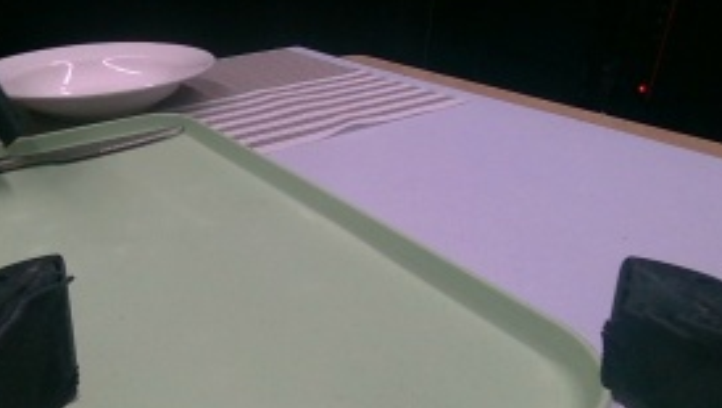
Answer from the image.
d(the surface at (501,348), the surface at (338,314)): 0.06 m
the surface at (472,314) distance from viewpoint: 0.24 m
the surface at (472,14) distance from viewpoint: 1.42 m
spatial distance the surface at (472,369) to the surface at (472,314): 0.03 m
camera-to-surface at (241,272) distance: 0.26 m
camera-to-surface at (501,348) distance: 0.22 m
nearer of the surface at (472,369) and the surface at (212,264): The surface at (472,369)
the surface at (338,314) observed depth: 0.24 m
